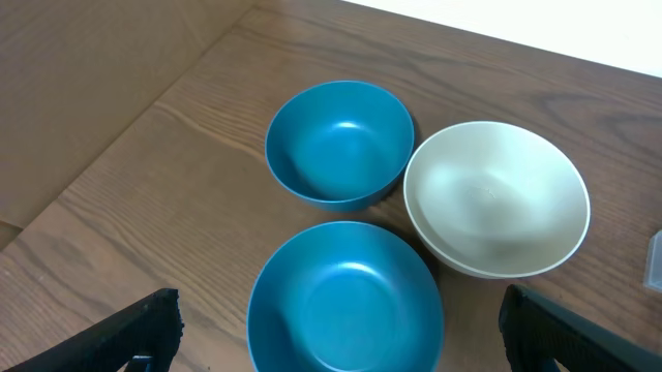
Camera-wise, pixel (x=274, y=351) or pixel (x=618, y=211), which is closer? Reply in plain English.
Of pixel (x=274, y=351) and pixel (x=618, y=211), the camera is closer to pixel (x=274, y=351).
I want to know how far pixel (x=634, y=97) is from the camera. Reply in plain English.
Judging by eye, pixel (x=634, y=97) is 429 millimetres from the camera.
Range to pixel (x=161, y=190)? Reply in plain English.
The distance between the lens and pixel (x=161, y=190) is 450 millimetres.
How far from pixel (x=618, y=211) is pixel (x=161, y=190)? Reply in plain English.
The vector from pixel (x=161, y=190) to pixel (x=618, y=211) has a length of 548 millimetres.
